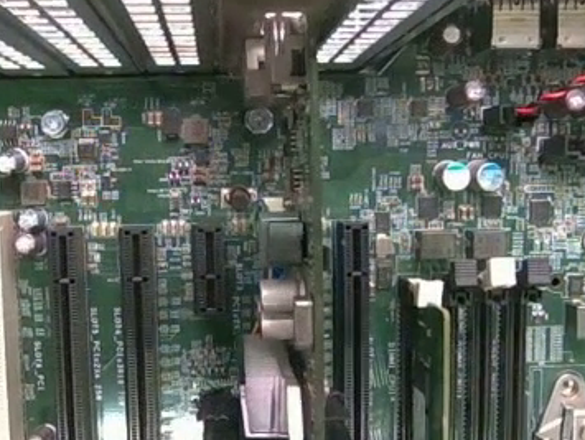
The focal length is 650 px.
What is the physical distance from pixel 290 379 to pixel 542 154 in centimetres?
11.0

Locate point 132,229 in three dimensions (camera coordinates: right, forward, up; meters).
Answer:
(-0.045, 0.178, -0.003)

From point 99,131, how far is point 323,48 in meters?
0.070

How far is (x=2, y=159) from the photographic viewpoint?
0.567 feet

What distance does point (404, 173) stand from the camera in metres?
0.193

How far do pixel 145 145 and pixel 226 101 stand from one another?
0.026m

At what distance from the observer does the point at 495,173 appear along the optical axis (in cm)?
18.8

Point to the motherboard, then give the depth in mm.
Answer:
[121,165], 183 mm

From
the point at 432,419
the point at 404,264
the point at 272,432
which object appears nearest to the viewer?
the point at 272,432

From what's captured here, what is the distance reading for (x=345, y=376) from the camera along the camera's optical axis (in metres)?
0.191

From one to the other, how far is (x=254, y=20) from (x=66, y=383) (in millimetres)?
119

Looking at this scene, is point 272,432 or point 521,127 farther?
point 521,127

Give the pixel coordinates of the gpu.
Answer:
(266, 315)

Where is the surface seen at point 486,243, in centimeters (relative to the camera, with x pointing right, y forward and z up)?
(5.6, 19.3, -0.7)

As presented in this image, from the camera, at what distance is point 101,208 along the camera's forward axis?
0.183 m

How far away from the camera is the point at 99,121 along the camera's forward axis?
0.596 feet

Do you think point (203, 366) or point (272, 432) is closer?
point (272, 432)

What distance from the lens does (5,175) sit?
0.175m

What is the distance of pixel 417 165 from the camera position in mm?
193
